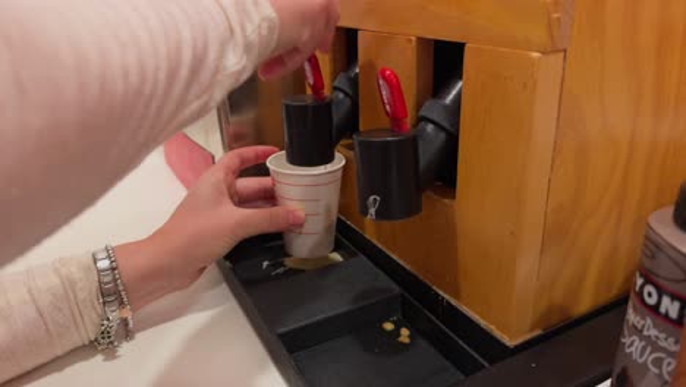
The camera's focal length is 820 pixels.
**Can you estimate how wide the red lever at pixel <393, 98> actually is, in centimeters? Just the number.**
1.6

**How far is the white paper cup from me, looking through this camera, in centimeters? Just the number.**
72.4

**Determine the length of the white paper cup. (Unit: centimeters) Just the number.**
9.7

